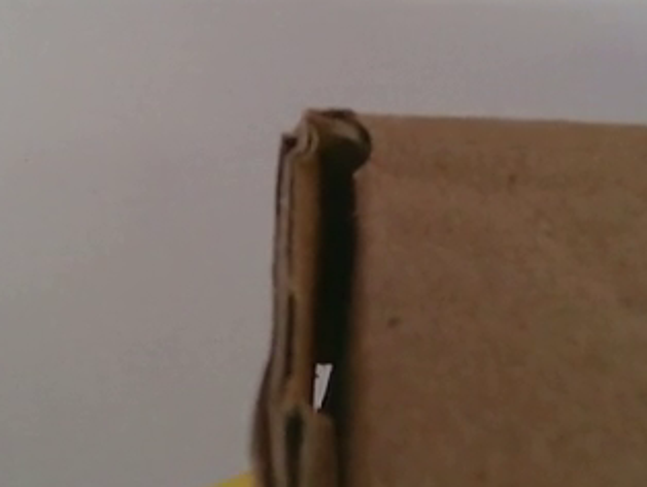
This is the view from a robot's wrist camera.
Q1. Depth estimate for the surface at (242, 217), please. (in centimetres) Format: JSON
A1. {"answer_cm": 21.8}

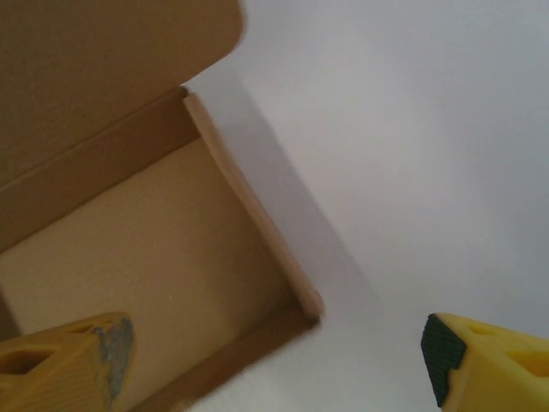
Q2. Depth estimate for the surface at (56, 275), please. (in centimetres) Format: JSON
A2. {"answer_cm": 16.2}

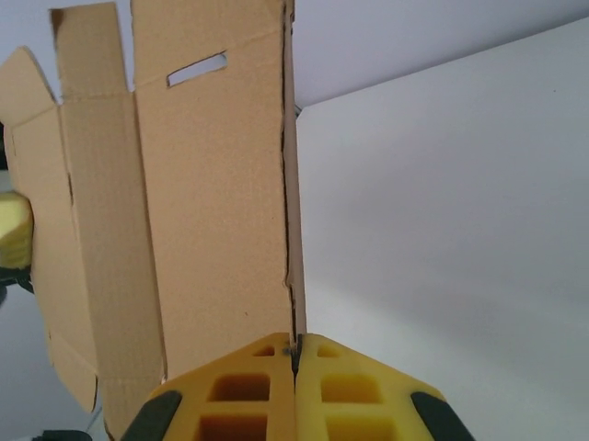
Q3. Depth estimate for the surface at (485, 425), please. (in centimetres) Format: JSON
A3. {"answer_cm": 26.0}

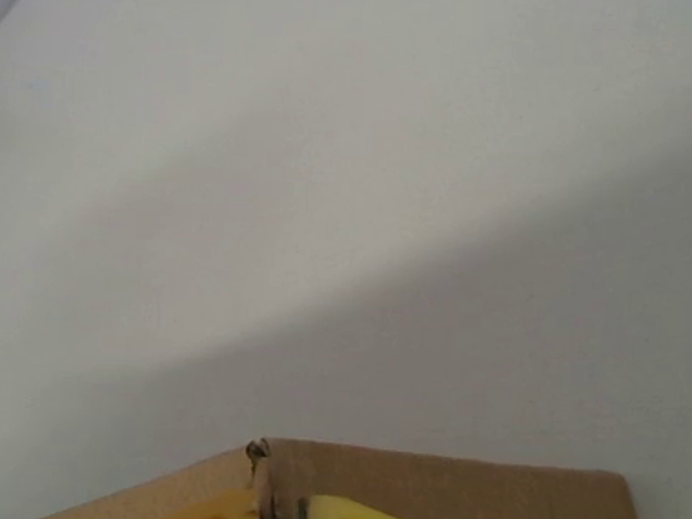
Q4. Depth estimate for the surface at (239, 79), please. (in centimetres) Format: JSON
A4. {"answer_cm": 32.5}

